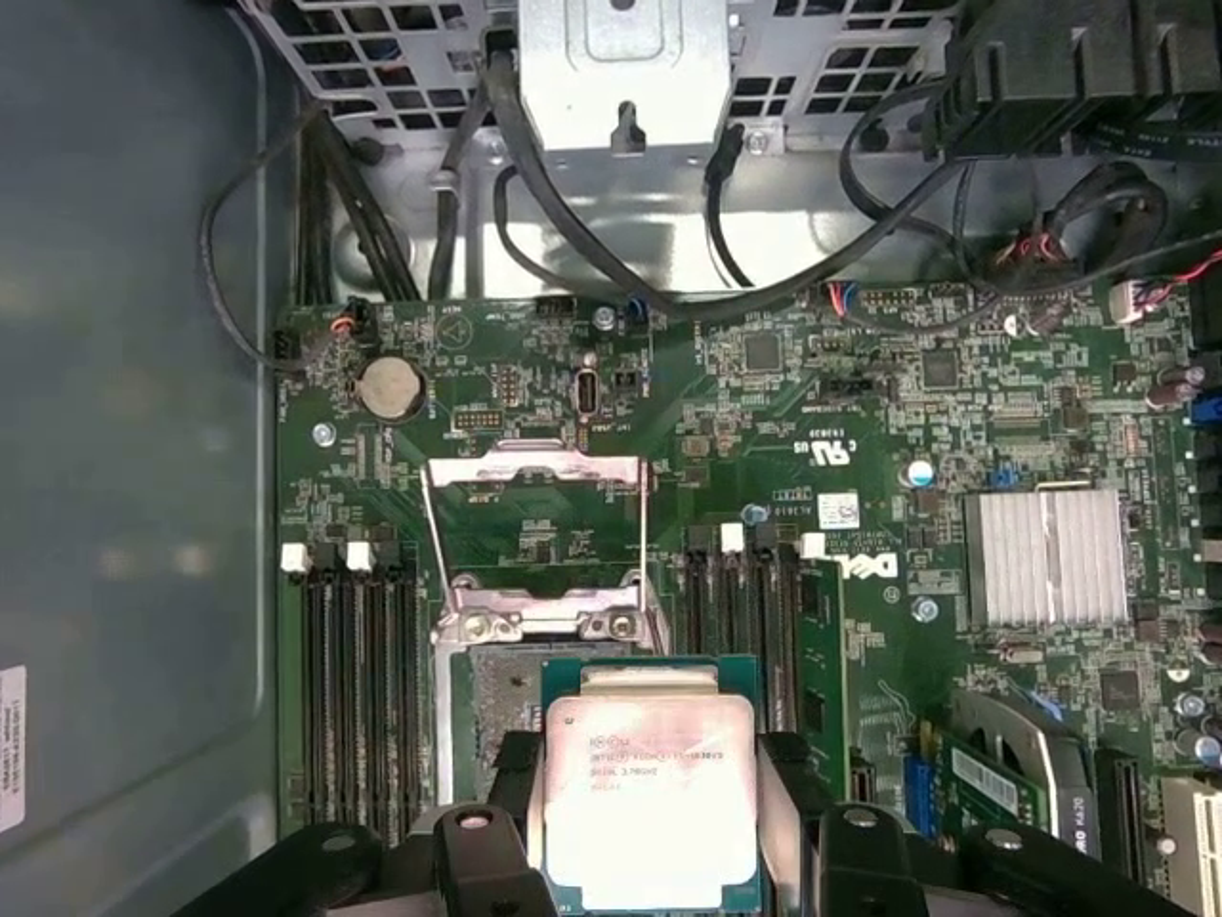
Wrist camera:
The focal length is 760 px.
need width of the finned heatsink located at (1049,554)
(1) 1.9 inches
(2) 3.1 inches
(1) 1.9 inches
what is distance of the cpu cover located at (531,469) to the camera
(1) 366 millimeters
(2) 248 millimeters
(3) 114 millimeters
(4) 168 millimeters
(2) 248 millimeters
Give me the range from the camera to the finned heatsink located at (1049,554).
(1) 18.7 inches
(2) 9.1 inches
(2) 9.1 inches
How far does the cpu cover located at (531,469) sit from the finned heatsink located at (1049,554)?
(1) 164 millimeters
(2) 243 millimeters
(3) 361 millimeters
(1) 164 millimeters
